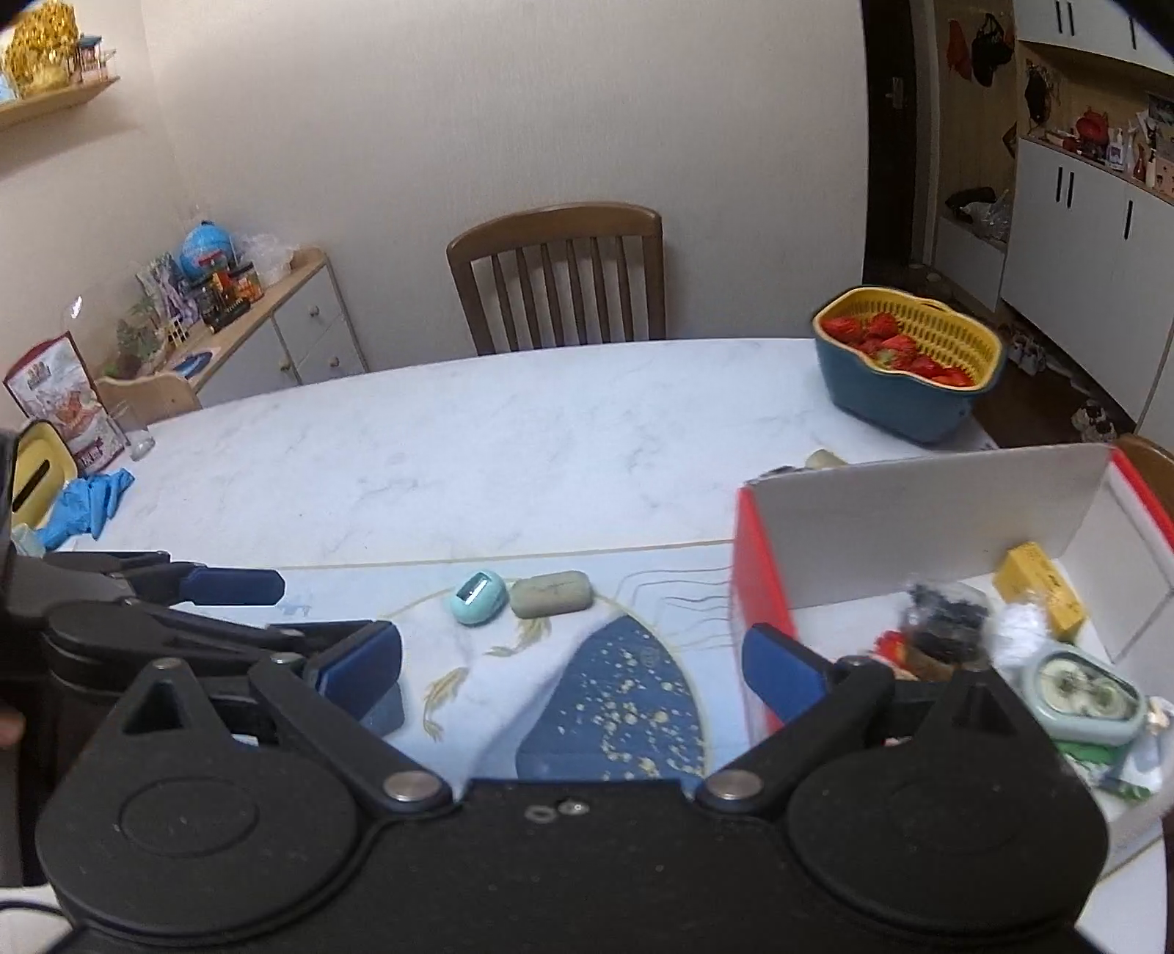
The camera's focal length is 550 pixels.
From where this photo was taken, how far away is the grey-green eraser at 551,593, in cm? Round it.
roughly 34 centimeters

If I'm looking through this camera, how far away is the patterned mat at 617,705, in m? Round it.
roughly 0.29 meters

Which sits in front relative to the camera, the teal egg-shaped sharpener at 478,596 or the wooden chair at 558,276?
the teal egg-shaped sharpener

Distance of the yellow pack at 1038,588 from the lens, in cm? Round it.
roughly 25 centimeters

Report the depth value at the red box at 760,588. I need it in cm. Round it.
roughly 23 centimeters

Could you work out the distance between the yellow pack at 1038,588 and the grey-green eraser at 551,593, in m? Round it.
roughly 0.32 meters

